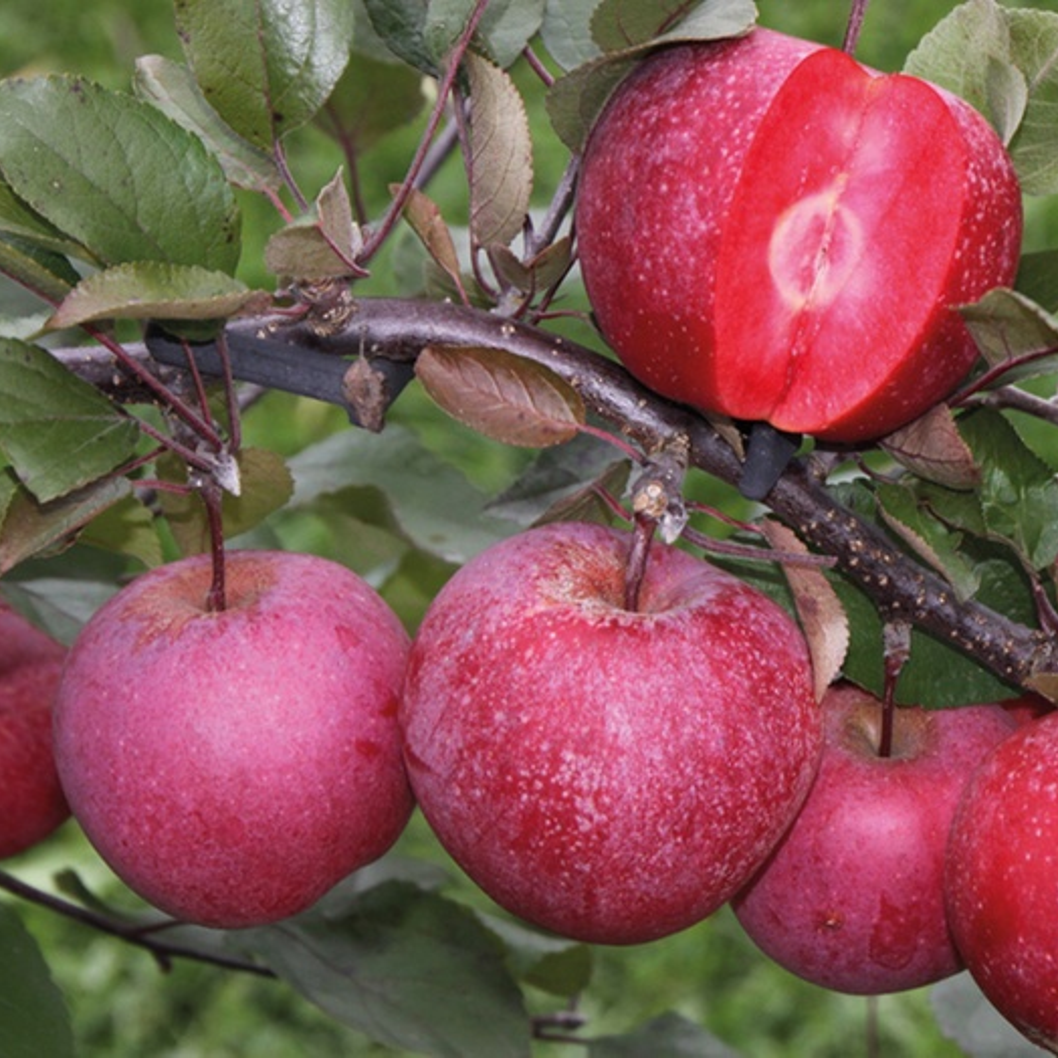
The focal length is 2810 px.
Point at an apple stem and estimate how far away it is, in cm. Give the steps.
Pixel: (891, 677)
Opposite edges: (883, 758), (899, 620)
Size in the image = √((899 − 883)² + (758 − 620)²) = 139 px
True size ≈ 2.5 cm
Depth = focal length × true size / size in the image = 2810 × 2.5 / 139 = 50.5 cm
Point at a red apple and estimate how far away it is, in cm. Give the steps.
Pixel: (792, 233)
Opposite edges: (582, 176), (1006, 285)
Size in the image = √((1006 − 582)² + (285 − 176)²) = 438 px
True size ≈ 7.4 cm
Depth = focal length × true size / size in the image = 2810 × 7.4 / 438 = 47.5 cm
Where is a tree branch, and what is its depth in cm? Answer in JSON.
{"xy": [707, 451], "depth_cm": 50.3}
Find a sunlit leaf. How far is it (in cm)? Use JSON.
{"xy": [110, 170], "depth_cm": 48.3}
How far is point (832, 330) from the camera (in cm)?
47.8
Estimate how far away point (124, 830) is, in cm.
50.2
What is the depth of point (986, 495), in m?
0.508
